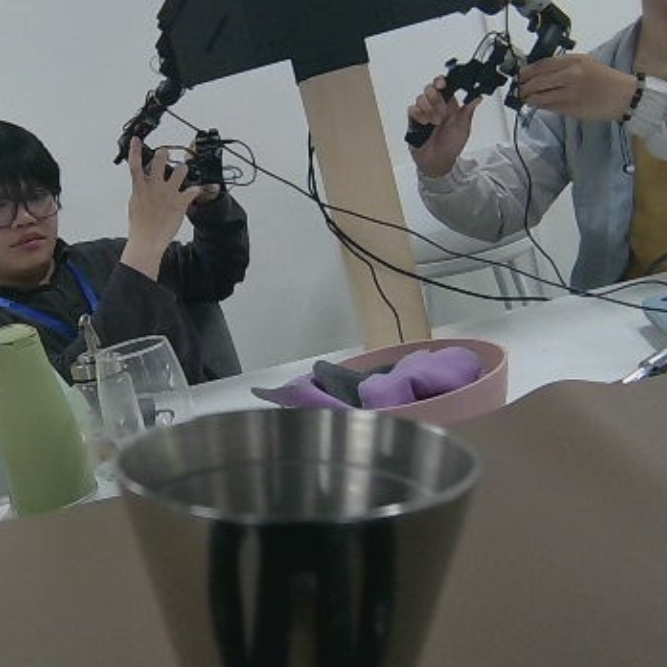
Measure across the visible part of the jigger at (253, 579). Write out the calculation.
Real size ≈ 4.6 cm
Edges: (150, 579), (445, 579)
Size in pixels = 445 - 150 = 295 px
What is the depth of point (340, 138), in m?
1.198
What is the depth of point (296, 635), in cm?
12.8
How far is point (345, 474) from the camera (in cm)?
16.5
